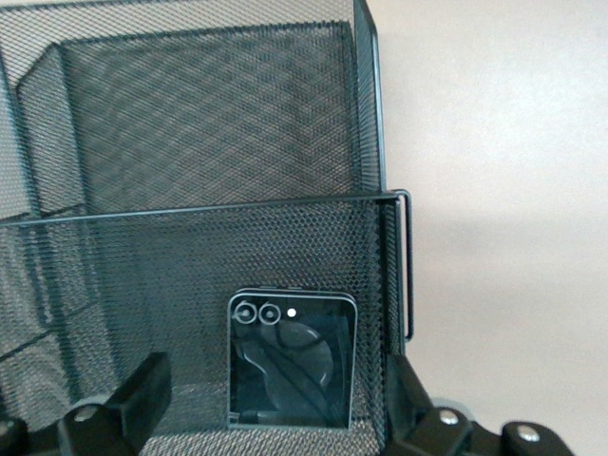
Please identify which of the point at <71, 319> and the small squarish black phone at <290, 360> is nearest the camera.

The small squarish black phone at <290, 360>

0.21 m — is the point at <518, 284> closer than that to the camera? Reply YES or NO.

NO

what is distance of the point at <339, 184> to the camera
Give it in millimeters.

329 mm

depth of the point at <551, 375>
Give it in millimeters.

361 mm

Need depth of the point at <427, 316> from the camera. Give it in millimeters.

350 mm

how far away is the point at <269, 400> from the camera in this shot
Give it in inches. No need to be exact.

8 in

